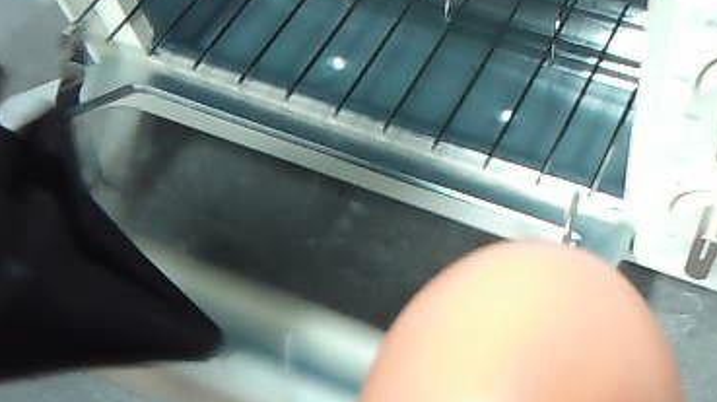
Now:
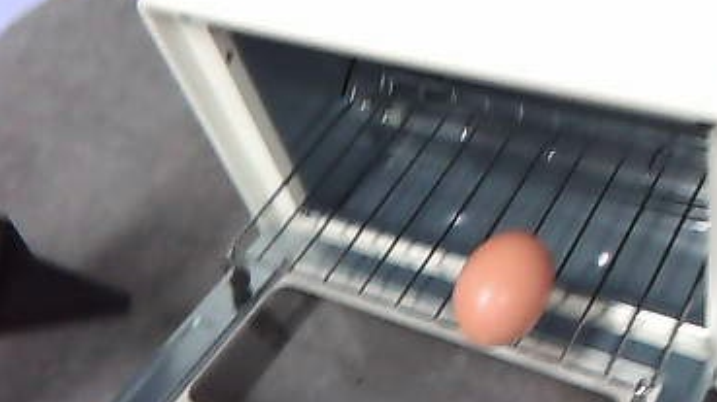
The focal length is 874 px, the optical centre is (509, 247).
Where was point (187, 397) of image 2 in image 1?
out of view
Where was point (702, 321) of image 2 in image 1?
[619, 189]
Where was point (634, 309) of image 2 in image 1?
[538, 171]
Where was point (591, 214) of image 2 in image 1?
[484, 62]
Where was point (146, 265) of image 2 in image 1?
out of view
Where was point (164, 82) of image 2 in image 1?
out of view
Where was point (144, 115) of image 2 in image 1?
out of view
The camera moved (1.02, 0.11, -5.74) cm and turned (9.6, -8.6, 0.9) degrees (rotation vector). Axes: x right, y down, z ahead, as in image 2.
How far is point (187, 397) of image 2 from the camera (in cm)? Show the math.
Match in image 1: out of view, so can't triangulate
Depth ≈ 51.3 cm
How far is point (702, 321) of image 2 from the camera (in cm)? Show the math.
Match in image 1: (619, 189)
Lens distortion: small
With the camera's turn undone = (619, 189) rotated by (-9.6, 8.6, -0.9) degrees = (757, 334)
Parallax in x = 757 − 702 = 55 px
Pixels from centre = 757 − 509 = 248 px
Depth = (focal length × move right − pixels from centre × move ahead) / parallax = (874 × 1.02 − 248 × (-5.74)) / 55 = (891.48 − (-1423.52)) / 55 = 2315 / 55 = 42.1 cm
